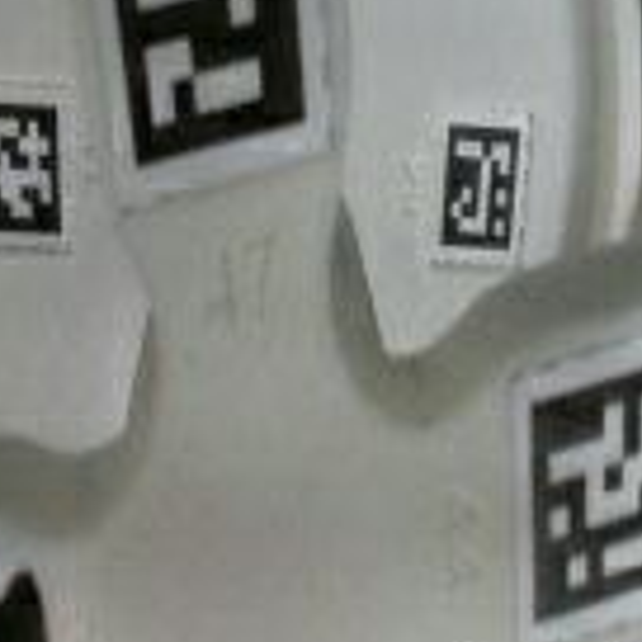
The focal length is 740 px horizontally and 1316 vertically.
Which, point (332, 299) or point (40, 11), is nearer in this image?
point (332, 299)

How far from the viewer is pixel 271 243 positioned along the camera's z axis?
0.288ft

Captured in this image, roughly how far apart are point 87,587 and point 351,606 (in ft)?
0.112

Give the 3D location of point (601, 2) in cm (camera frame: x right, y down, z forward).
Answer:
(7.3, -4.7, 19.4)

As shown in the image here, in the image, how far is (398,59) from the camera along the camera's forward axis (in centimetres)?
20.0

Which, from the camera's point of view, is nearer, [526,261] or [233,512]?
[233,512]

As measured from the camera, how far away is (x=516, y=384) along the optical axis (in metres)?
0.097

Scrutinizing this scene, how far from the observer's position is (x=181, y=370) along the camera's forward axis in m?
0.090

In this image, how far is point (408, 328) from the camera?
21.6cm

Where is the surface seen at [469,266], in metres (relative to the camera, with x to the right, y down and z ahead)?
(0.043, -0.009, 0.214)

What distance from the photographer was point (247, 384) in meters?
0.092

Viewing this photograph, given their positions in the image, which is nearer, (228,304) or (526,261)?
(228,304)

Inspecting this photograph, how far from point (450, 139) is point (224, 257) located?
5.11 inches

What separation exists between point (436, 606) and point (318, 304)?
0.030 m

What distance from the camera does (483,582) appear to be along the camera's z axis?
0.103 m

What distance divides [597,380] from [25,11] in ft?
0.498

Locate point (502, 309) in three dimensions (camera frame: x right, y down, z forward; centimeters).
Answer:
(2.5, -0.1, 10.2)

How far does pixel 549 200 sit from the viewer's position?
0.695 ft

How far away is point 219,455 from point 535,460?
1.63 inches

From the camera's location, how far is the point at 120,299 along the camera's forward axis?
0.677 ft

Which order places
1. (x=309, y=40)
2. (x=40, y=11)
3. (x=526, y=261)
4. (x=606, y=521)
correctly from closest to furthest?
(x=309, y=40) → (x=606, y=521) → (x=40, y=11) → (x=526, y=261)

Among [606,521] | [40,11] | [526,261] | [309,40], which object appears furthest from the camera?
[526,261]

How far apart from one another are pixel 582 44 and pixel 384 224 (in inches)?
2.36
